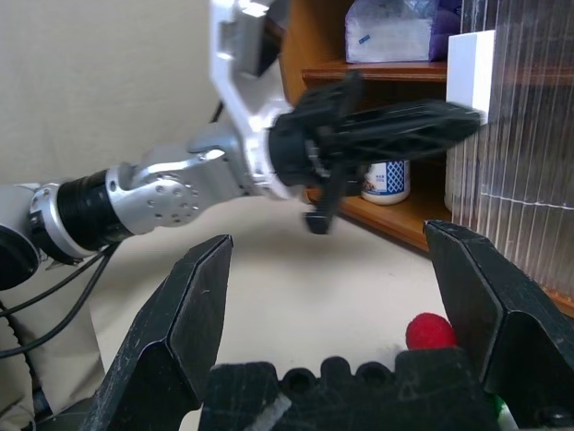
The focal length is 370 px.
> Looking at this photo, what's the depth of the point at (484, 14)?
It's about 22.3 centimeters away.
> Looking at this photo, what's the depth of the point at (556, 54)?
It's about 20.5 centimeters away.
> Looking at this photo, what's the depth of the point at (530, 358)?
It's about 6.5 centimeters away.
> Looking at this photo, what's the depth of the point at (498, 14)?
It's about 21.9 centimeters away.
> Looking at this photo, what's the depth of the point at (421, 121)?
It's about 18.2 centimeters away.
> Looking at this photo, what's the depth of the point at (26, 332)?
It's about 99.1 centimeters away.
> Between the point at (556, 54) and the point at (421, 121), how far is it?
roughly 10.0 centimeters
